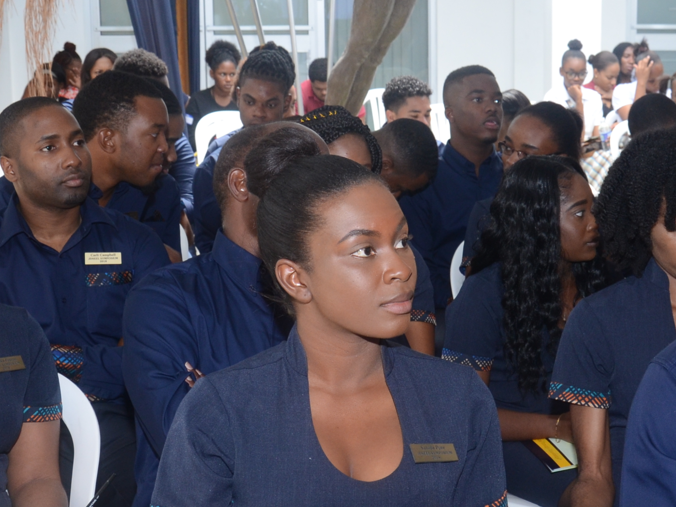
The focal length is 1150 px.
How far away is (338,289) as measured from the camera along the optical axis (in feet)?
5.54

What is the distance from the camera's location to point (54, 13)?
536cm

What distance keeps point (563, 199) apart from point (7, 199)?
1.52 metres

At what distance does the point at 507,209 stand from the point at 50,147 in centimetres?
122

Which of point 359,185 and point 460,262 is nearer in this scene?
point 359,185

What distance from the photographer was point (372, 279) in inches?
66.3

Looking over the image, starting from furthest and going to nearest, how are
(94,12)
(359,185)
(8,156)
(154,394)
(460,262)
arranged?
(94,12)
(460,262)
(8,156)
(154,394)
(359,185)

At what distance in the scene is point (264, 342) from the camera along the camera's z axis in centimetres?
239

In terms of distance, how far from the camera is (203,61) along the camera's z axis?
1227 cm

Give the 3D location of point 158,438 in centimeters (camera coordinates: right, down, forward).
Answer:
(-35, 36, 227)

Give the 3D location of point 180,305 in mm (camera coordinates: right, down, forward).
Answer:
(-315, 106, 2373)

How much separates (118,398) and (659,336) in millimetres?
1466

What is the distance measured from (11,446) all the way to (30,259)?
0.93 meters

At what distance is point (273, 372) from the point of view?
1.69 m

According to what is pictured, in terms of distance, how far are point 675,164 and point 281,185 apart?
2.91 feet

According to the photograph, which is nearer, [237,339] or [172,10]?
[237,339]

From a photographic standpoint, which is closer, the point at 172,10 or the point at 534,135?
the point at 534,135

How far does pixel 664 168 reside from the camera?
2.28 meters

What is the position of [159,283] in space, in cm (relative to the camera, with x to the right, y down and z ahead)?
(-36, 6, 240)

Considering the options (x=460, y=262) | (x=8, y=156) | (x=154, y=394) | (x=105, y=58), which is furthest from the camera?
(x=105, y=58)

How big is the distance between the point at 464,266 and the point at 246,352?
1.49 meters

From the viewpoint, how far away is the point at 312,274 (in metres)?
1.72

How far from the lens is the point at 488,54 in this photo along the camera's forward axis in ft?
40.0
